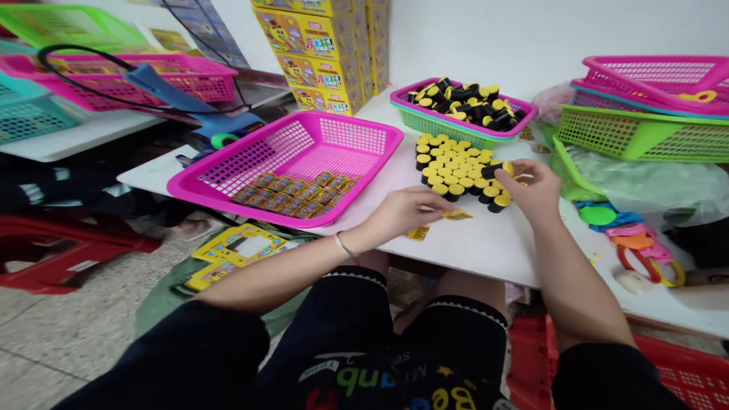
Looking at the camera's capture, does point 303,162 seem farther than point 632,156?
Yes

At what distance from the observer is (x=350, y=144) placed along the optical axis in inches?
21.21

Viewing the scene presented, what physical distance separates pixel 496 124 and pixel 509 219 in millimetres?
298

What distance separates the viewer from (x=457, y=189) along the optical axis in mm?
373

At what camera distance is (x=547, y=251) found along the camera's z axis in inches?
9.56

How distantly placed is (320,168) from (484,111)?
0.42 m

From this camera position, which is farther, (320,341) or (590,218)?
(320,341)

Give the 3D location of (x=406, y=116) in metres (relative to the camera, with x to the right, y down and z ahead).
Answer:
(0.111, -0.311, 0.541)

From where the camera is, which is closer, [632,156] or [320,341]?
[632,156]

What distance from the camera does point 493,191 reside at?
0.36 metres

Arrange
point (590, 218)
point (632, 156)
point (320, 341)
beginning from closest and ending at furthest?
point (632, 156), point (590, 218), point (320, 341)

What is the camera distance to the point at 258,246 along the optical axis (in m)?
0.93

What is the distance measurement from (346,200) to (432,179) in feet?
0.61

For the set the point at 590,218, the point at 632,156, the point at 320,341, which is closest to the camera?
the point at 632,156

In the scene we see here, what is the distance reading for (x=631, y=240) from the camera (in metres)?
0.28

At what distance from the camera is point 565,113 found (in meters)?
0.34

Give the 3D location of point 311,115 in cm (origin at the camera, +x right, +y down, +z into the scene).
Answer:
(-11.0, -26.0, 50.4)

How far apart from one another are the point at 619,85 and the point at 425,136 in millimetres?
356

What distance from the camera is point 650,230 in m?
0.28

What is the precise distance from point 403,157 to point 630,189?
463 millimetres

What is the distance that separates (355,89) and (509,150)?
0.49 meters

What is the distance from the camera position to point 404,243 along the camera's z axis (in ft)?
1.16

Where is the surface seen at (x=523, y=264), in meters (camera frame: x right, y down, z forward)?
(0.266, 0.136, 0.301)
